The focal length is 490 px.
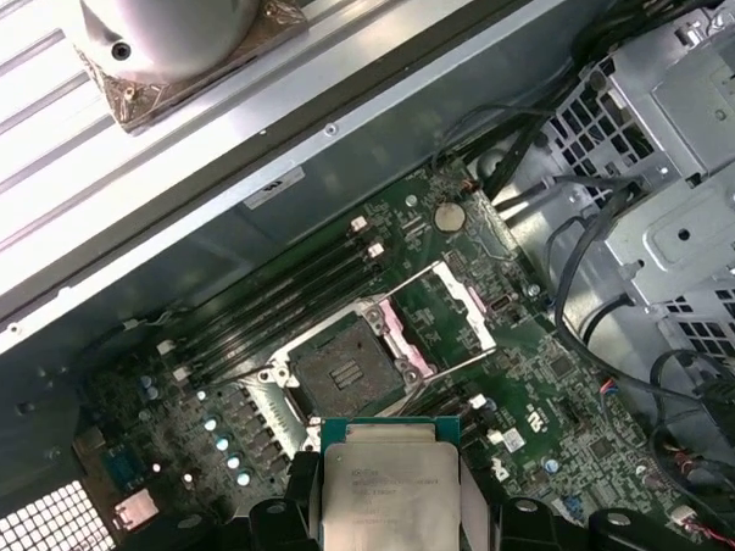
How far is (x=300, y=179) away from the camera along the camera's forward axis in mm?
230

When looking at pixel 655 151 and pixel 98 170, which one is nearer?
pixel 655 151

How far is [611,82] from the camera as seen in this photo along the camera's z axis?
256 mm

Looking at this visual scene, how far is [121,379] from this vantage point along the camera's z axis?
319 millimetres

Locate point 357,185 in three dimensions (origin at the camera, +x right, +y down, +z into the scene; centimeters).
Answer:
(-0.6, -5.4, 29.5)

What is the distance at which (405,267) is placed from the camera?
0.325 metres

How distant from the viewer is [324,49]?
365 mm

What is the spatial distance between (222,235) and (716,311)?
28.3 cm

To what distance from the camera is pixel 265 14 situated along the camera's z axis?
1.164 ft

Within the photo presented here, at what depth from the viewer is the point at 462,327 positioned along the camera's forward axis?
32.1 cm

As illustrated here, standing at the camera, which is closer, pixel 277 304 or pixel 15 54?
pixel 277 304

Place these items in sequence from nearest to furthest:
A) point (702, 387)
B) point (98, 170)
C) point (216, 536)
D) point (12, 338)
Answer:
point (216, 536)
point (12, 338)
point (702, 387)
point (98, 170)

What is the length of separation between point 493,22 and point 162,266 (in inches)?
7.03

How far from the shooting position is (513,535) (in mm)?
100

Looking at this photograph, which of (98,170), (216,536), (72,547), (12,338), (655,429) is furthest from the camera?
(98,170)

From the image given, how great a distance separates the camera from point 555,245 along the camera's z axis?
13.38 inches

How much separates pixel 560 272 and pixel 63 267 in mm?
294

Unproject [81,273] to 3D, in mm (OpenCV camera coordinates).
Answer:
(-106, -1, 177)

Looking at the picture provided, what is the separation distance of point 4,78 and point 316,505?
408mm

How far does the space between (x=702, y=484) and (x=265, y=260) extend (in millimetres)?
323

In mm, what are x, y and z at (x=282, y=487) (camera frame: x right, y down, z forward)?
(-56, 138, 311)

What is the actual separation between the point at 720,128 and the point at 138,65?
0.359 metres

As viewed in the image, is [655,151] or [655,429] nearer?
[655,151]
